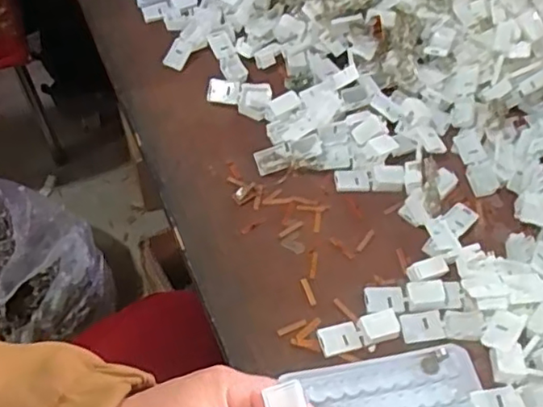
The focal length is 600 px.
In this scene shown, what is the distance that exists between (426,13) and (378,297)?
0.953 ft

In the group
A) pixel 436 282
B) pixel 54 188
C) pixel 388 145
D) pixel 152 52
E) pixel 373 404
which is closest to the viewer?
pixel 373 404

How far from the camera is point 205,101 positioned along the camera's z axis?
0.543 meters

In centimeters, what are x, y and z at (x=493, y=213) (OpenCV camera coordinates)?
(17.7, 0.8, 49.6)

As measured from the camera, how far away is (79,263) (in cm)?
100.4

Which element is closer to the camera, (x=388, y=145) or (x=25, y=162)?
(x=388, y=145)

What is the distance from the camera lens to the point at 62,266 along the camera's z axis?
99.6 cm

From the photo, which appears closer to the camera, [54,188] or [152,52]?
[152,52]

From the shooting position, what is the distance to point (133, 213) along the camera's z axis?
1354 mm

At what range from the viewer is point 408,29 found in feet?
1.706

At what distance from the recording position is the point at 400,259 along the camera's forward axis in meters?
0.462

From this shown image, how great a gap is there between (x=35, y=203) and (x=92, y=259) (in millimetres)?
183

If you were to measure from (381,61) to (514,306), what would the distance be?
245 millimetres

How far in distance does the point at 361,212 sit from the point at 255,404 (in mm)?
222

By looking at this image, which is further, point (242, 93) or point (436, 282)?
point (242, 93)

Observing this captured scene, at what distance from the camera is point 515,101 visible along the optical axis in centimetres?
55.0

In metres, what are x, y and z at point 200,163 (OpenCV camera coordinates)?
(-0.060, -0.034, 0.500)

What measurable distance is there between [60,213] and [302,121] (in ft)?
2.515

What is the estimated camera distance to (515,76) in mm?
548

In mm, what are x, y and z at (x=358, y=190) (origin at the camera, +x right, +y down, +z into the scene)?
(70, -11, 496)

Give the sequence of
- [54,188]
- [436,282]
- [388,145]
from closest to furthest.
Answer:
1. [436,282]
2. [388,145]
3. [54,188]

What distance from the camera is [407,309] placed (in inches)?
17.00

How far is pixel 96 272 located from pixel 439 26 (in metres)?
0.748
